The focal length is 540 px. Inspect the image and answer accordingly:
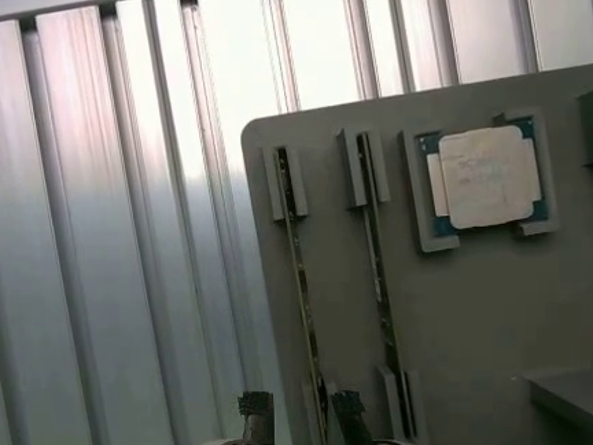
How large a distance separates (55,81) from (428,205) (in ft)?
0.619

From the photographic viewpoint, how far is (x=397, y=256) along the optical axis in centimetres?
25.6

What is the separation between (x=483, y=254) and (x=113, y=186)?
181 millimetres

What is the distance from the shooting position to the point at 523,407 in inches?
10.13

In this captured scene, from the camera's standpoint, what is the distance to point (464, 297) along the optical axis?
0.257 meters

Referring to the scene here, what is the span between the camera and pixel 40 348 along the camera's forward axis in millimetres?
256

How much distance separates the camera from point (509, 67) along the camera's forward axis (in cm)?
26.9

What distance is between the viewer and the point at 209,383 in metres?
0.259

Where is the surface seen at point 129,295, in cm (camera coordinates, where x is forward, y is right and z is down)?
(25.9, -8.1, 3.6)

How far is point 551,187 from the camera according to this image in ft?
0.819

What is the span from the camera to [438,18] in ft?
0.891

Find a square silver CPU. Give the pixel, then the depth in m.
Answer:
[486,175], 0.247 m

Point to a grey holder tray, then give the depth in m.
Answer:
(478,320), 0.257 m

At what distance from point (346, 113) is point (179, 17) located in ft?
0.312

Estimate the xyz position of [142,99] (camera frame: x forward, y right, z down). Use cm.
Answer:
(26.3, -7.6, -6.0)

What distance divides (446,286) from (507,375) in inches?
2.03

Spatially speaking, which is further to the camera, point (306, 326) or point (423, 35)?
point (423, 35)
